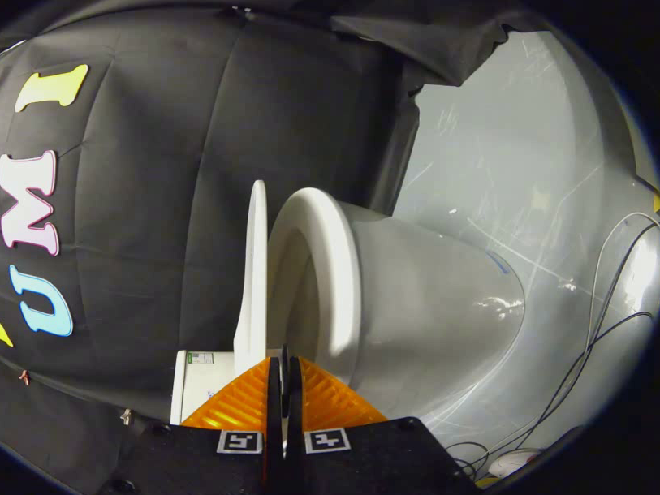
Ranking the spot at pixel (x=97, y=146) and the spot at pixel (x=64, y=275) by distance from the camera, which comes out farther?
The spot at pixel (x=64, y=275)

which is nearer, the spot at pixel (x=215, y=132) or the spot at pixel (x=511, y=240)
The spot at pixel (x=511, y=240)

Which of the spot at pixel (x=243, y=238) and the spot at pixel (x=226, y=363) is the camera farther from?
The spot at pixel (x=243, y=238)

